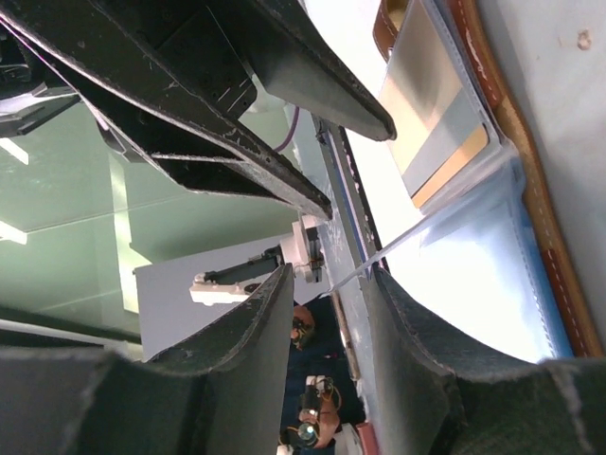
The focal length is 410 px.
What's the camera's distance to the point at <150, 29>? It's roughly 15.7 cm from the lens.
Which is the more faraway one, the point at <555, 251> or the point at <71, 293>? I think the point at <71, 293>.
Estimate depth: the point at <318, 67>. Close to 15.0 cm.
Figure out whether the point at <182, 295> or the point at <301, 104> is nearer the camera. The point at <301, 104>, I think.
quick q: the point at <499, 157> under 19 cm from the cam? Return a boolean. true
